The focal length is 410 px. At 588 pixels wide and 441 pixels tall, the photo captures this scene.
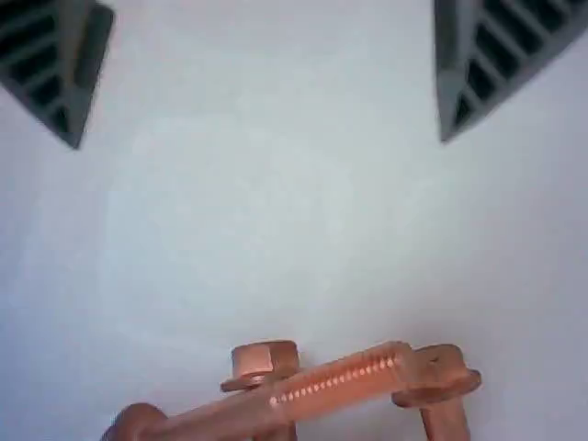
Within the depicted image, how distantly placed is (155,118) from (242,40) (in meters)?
0.060

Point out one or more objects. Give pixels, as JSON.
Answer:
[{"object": "bolts", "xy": [340, 380]}]

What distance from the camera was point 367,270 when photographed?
0.697 feet

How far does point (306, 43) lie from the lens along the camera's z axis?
21.3cm

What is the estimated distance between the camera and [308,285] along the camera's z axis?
0.701ft

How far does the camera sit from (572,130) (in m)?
0.208

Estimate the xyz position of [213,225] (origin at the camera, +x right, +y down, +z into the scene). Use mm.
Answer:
(-42, 2, 215)

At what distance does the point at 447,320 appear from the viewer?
0.692 ft

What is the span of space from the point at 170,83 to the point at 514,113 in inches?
6.92

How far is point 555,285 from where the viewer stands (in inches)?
8.21

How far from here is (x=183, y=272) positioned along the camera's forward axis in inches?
8.50

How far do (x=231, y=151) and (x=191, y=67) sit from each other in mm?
48

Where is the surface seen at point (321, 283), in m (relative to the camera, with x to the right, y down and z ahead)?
(0.014, 0.032, 0.213)

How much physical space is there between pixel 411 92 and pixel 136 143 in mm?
144

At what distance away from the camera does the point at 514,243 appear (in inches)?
8.24
